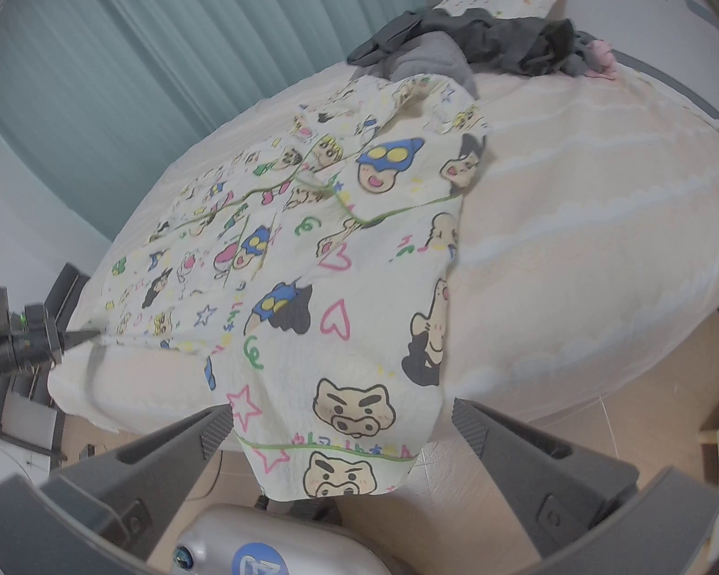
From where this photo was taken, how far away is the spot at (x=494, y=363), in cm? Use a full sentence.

In this image, the depth of the spot at (x=494, y=363) is roughly 11.0 centimetres.

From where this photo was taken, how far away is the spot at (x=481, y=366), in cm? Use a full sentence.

In this image, the depth of the spot at (x=481, y=366) is roughly 11.1 centimetres.

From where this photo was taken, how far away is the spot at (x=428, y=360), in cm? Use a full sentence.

In this image, the depth of the spot at (x=428, y=360) is roughly 11.5 centimetres.

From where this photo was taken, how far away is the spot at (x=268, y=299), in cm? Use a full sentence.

In this image, the depth of the spot at (x=268, y=299) is roughly 16.0 centimetres.

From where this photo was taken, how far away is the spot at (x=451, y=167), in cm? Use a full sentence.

In this image, the depth of the spot at (x=451, y=167) is roughly 15.6 centimetres.

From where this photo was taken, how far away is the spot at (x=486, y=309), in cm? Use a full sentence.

In this image, the depth of the spot at (x=486, y=309) is roughly 11.7 centimetres.

